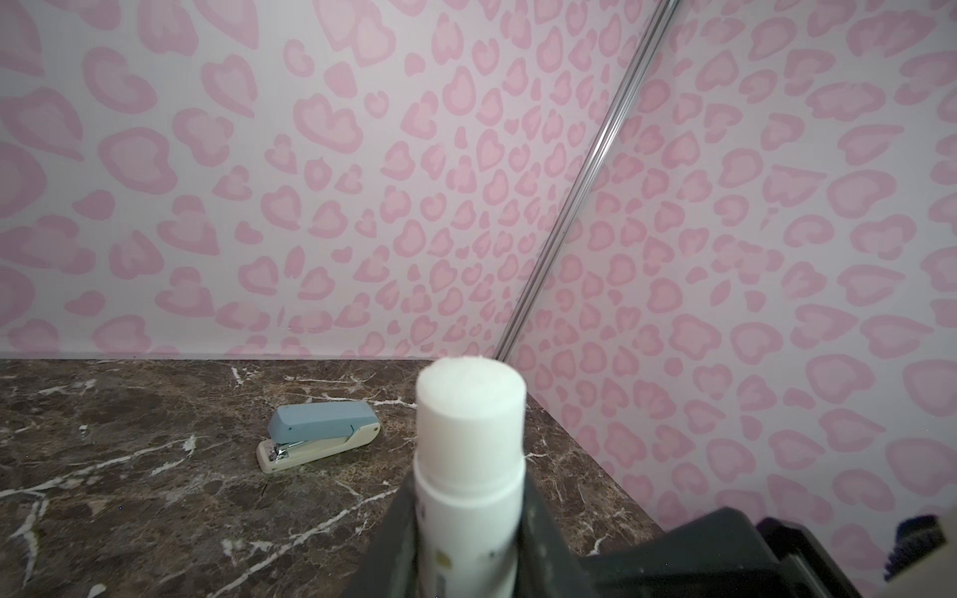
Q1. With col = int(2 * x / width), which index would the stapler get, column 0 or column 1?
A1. column 0

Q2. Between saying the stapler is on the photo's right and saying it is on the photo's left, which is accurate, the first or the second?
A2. the second

